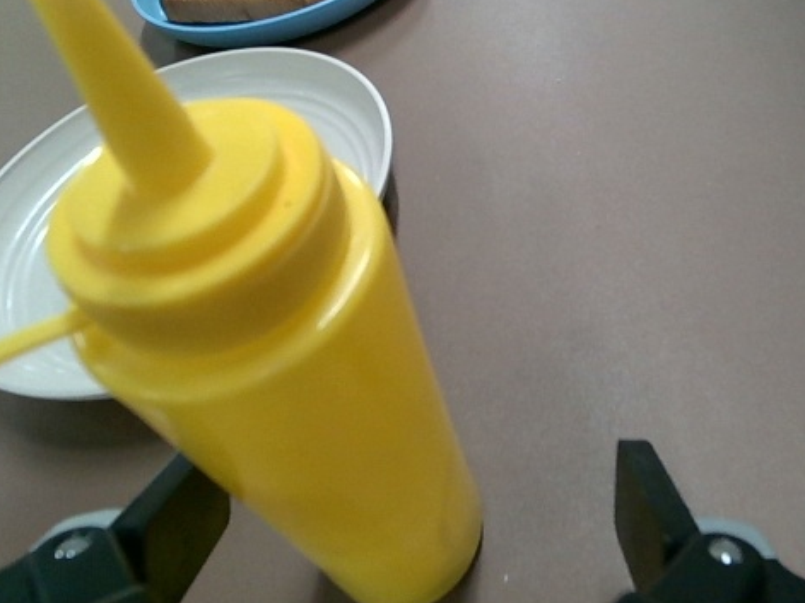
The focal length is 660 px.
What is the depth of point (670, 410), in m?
0.209
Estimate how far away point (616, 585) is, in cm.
17.8
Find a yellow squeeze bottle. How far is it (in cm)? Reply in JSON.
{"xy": [226, 262], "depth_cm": 7.7}
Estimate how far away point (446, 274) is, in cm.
26.0
